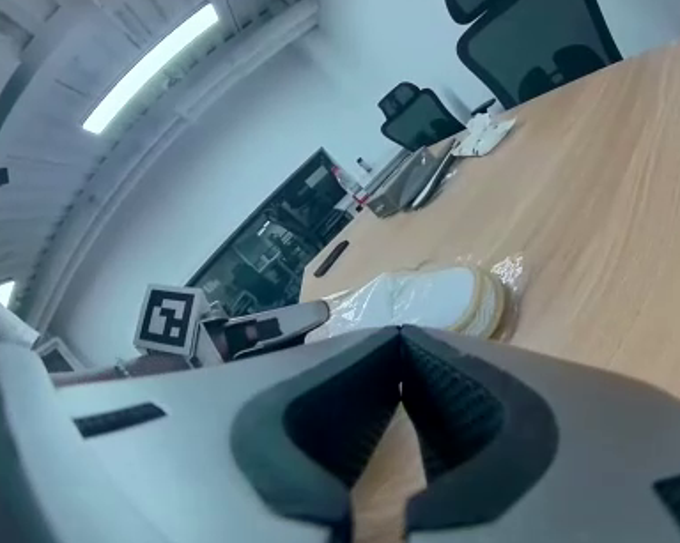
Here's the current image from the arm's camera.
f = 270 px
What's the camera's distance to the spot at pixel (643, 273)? 0.108 meters
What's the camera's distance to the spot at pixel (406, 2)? 1.147 meters
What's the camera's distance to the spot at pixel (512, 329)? 0.187 meters
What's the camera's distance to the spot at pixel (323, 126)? 2.798 meters
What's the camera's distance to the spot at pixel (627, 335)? 0.104 meters
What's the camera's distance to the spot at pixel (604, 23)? 0.298 meters
